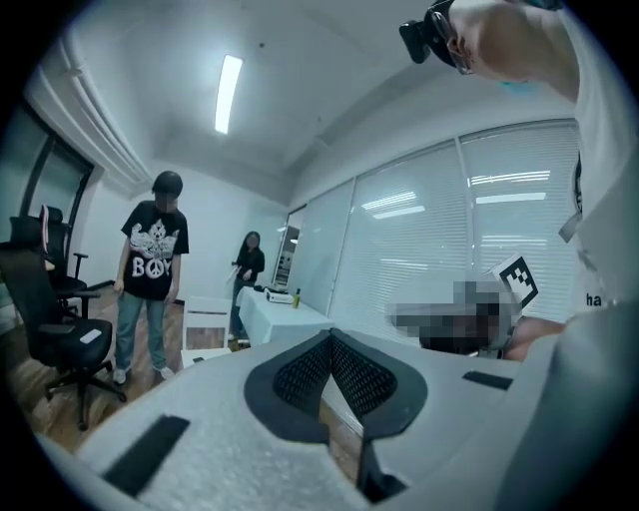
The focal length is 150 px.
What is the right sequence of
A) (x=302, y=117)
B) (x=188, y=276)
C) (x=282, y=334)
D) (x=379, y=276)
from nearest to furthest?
1. (x=282, y=334)
2. (x=379, y=276)
3. (x=302, y=117)
4. (x=188, y=276)

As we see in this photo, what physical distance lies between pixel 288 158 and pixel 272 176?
1.858ft

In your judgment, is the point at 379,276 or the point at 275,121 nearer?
the point at 379,276

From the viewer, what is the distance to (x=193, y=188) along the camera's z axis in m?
2.136

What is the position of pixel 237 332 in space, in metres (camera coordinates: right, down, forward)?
(-1.303, 1.141, 1.923)

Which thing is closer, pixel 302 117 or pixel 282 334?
pixel 282 334

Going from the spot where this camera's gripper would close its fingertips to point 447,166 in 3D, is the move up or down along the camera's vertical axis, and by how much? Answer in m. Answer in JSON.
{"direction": "up", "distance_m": 0.703}

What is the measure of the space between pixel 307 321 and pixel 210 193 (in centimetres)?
292.2

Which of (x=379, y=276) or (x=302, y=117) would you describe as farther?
(x=302, y=117)

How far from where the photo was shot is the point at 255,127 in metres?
2.043

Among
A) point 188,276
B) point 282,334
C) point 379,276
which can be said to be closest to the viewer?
point 282,334

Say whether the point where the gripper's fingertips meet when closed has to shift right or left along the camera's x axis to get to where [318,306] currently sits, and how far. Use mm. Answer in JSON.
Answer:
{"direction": "left", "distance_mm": 77}

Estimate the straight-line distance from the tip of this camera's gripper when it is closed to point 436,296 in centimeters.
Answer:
91.5

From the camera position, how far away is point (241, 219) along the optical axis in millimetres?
2689

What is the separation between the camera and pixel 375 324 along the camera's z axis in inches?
39.56

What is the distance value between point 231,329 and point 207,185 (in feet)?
8.696

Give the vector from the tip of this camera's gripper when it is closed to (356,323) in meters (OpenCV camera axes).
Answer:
(0.253, 0.487, 1.024)

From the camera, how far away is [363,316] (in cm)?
110.5

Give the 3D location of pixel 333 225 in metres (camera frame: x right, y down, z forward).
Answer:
(0.111, -0.367, 1.713)

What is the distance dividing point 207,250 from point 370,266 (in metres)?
2.791

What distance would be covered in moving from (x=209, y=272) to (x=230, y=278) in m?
0.413

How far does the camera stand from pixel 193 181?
6.961ft

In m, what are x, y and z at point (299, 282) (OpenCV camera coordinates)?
(-0.349, 0.364, 2.037)

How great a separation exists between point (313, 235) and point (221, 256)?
1.858 m

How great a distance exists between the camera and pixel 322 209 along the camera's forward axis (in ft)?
6.609

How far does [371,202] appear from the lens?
4.362 feet

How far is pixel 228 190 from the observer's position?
2.521m
